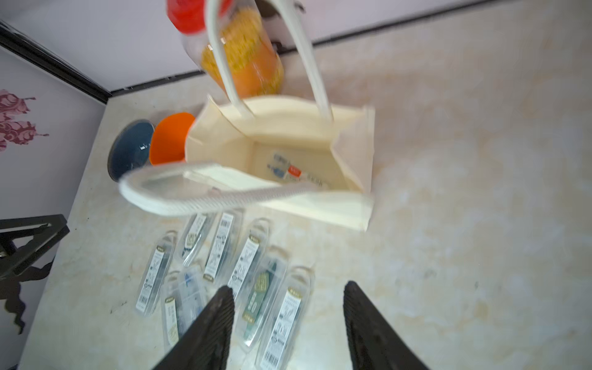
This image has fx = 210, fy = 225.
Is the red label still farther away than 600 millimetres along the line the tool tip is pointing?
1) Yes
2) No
2
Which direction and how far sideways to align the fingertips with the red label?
right: 4 millimetres
